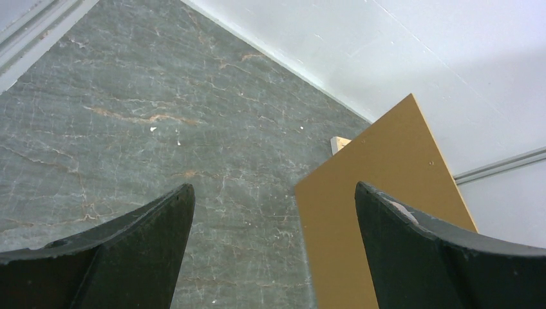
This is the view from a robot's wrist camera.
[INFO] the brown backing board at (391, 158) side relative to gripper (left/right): right
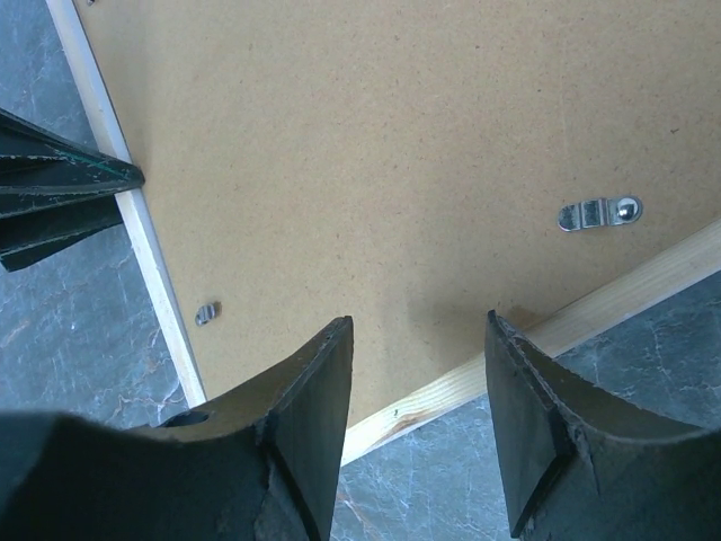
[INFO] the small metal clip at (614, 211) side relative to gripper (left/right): right
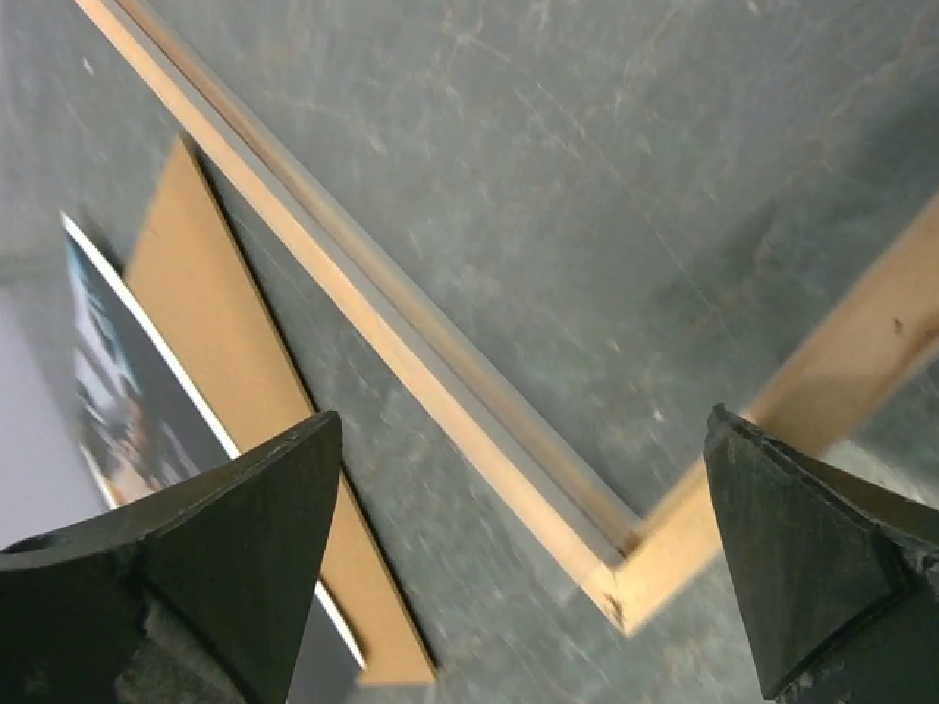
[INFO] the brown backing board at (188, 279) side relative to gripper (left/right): left
